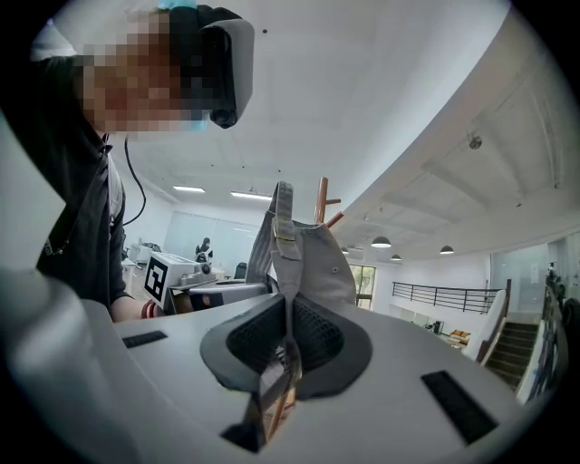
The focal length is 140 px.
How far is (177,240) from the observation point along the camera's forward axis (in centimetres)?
385.4

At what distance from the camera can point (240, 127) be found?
1.805m

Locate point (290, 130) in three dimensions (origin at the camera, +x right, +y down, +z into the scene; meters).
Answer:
(-0.001, -1.484, 1.813)

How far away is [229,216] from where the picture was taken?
173.74 inches

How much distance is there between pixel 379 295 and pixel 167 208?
824.9cm

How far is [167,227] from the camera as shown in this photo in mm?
3572

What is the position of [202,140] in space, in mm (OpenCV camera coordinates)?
(-1647, -1657, 2050)

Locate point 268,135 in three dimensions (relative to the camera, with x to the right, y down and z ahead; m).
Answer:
(-0.346, -1.476, 1.924)

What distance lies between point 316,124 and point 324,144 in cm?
37.6

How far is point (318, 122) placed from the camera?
5.467ft

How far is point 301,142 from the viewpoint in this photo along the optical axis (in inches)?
78.78

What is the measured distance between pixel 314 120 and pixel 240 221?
11.946 ft

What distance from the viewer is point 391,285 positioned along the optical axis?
4.587 metres

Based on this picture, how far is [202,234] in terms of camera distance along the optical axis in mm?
4199

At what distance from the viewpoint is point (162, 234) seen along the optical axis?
11.144 ft
